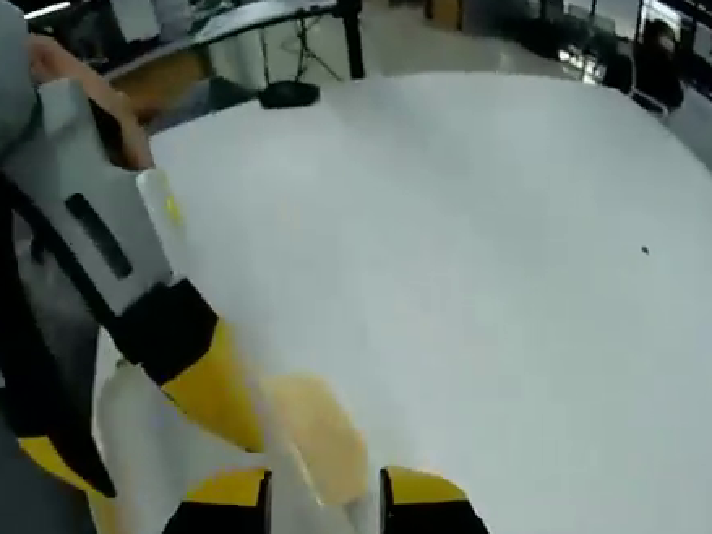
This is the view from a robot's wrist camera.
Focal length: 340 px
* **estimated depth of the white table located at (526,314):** 25.9cm
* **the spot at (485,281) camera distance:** 28.1cm
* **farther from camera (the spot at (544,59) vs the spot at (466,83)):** the spot at (544,59)
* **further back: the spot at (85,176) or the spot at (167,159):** the spot at (167,159)
